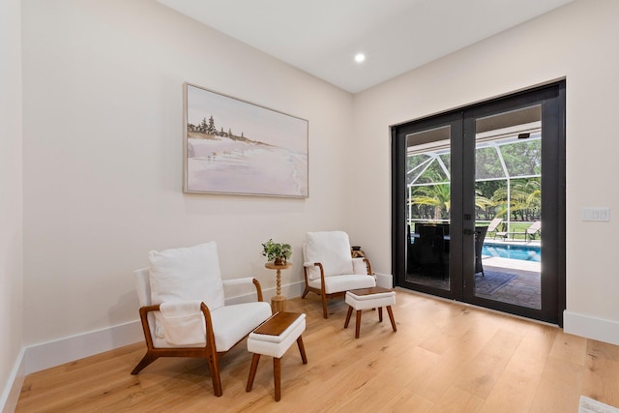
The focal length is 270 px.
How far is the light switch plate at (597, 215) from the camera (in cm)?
249.6
